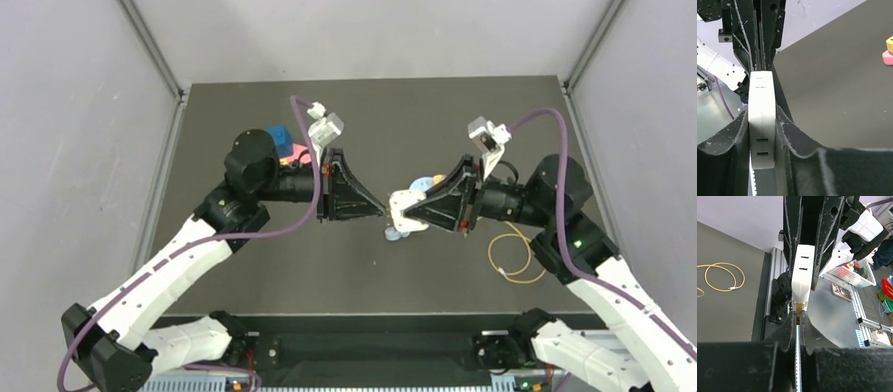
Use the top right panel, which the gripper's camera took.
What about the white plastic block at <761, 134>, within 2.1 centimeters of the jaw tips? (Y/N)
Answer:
N.
